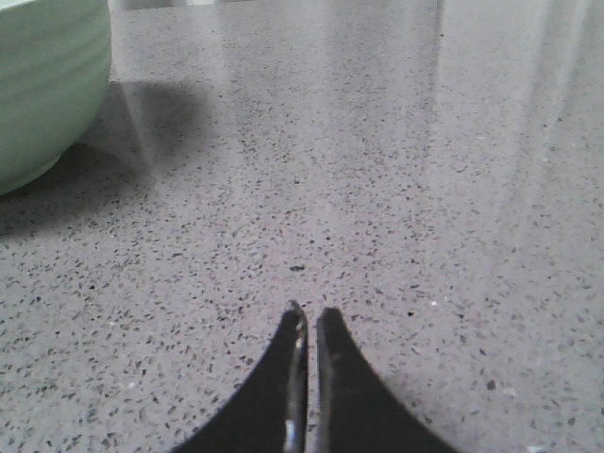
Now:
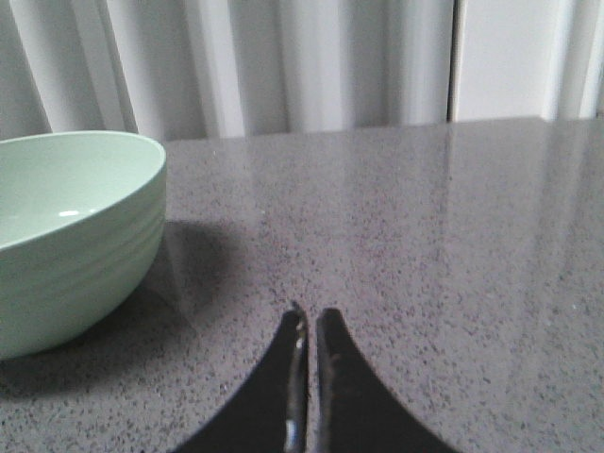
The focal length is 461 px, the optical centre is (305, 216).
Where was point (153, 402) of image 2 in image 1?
[105, 242]
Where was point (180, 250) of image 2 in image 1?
[139, 107]
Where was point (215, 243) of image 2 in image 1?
[178, 100]
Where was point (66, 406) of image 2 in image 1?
[7, 249]
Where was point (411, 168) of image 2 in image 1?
[398, 27]
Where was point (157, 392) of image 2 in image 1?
[110, 233]
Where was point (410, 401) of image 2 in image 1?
[390, 234]
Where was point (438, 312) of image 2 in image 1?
[424, 155]
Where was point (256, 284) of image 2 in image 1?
[223, 136]
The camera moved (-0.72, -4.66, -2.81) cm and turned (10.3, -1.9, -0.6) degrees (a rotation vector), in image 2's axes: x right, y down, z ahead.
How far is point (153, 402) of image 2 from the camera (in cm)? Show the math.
Match in image 1: (105, 242)
Lens distortion: small
With the camera's turn undone = (105, 242) rotated by (-10.3, 1.9, 0.6) degrees = (117, 324)
Disparity in y = 324 − 402 = -78 px
Pixels from centre = 324 − 216 = 108 px
Depth = (focal length × move down − pixels from centre × move ahead) / disparity = (461 × (-4.66) − 108 × (-2.81)) / (-78) = (-2148.26 − (-303.48)) / (-78) = -1844.78 / (-78) = 23.7 cm
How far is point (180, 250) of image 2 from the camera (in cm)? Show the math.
Match in image 1: (139, 107)
Lens distortion: small
With the camera's turn undone = (139, 107) rotated by (-10.3, 1.9, 0.6) degrees = (161, 191)
Disparity in y = 191 − 250 = -59 px
Pixels from centre = 191 − 216 = -25 px
Depth = (focal length × move down − pixels from centre × move ahead) / disparity = (461 × (-4.66) − (-25) × (-2.81)) / (-59) = (-2148.26 − 70.25) / (-59) = -2218.51 / (-59) = 37.6 cm
